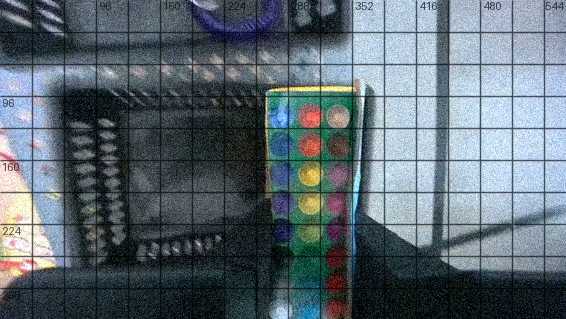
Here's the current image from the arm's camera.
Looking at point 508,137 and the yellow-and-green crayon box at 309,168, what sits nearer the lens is the yellow-and-green crayon box at 309,168.
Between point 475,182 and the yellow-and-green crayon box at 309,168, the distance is 1.79 m.
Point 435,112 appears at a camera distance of 1.37 m.
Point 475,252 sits 1.64 m from the camera.
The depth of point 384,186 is 1.36 m.
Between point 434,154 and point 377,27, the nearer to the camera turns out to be point 377,27.
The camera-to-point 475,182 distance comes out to 1.53 m.
